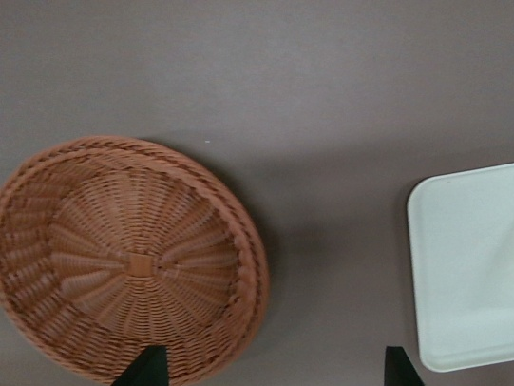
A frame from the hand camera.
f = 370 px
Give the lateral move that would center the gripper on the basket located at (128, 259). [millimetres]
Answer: Should be 193 millimetres left.
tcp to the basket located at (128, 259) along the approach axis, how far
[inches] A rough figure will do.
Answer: 10 inches more.
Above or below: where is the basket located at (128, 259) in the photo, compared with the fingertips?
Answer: The basket located at (128, 259) appears above the fingertips in the photo.
